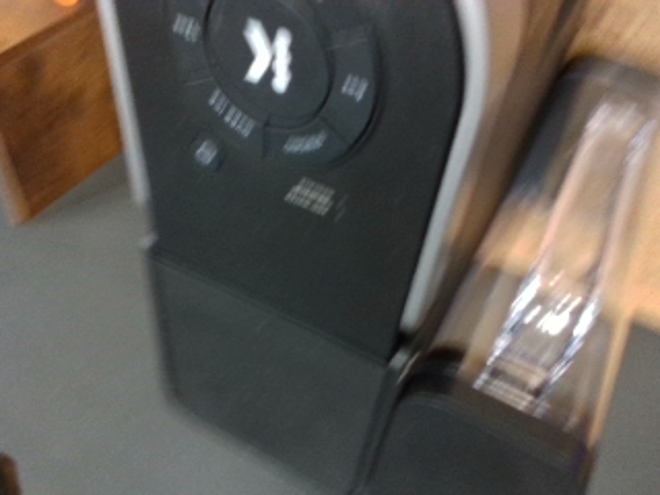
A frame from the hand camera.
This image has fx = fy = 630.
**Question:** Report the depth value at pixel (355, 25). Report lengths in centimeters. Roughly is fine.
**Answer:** 15cm

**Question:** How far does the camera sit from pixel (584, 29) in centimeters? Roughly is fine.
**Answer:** 43cm

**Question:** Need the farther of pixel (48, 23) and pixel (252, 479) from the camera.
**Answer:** pixel (48, 23)

